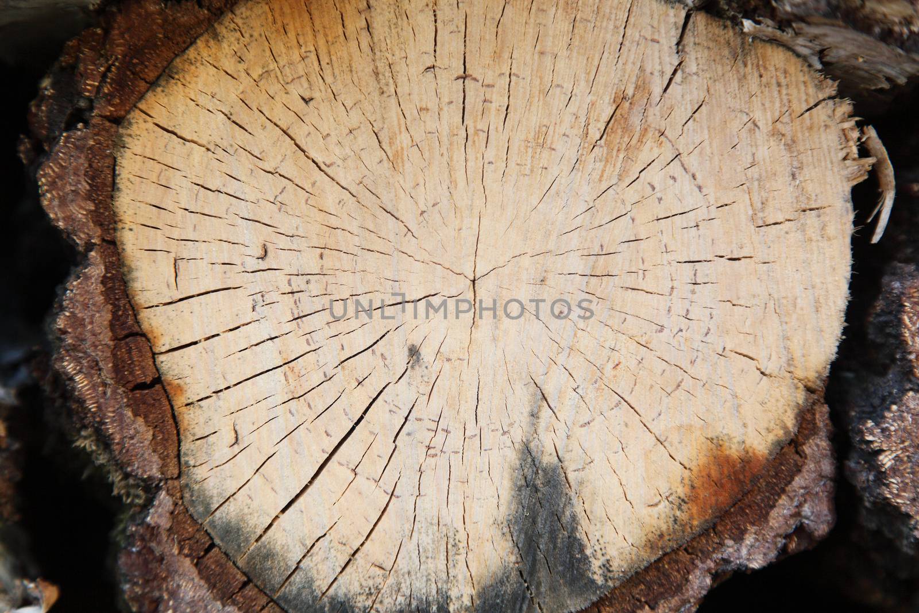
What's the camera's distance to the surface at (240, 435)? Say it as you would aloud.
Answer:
twenty-two centimetres
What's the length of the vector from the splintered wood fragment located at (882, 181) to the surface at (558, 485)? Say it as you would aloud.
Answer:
sixteen centimetres
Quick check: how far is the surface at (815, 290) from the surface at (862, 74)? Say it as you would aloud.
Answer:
eight centimetres
